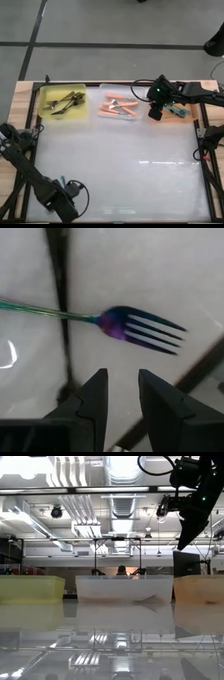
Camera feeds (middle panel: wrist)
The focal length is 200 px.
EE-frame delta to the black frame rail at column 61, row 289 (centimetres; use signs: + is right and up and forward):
(-3.8, +4.3, +3.2)
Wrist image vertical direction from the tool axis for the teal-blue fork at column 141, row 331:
up
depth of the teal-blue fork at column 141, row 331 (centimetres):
14.5
